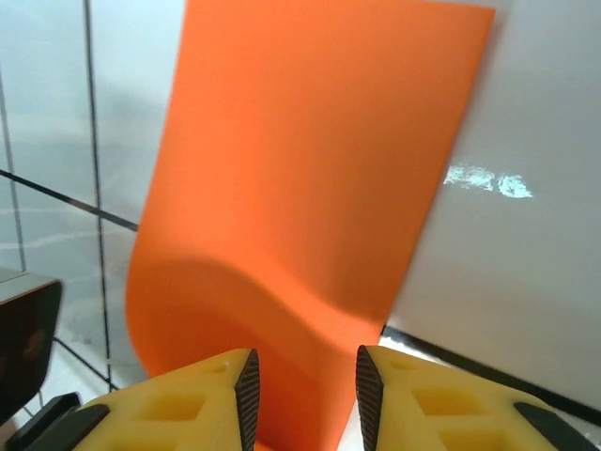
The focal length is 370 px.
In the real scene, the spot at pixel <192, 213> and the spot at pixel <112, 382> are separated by 133 mm, point to point.
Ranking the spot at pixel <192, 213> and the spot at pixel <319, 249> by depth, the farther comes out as the spot at pixel <192, 213>.
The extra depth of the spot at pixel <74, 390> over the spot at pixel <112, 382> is 34 mm.
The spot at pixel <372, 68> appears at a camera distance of 91 mm.
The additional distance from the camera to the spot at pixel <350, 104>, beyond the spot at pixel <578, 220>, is 22 mm.
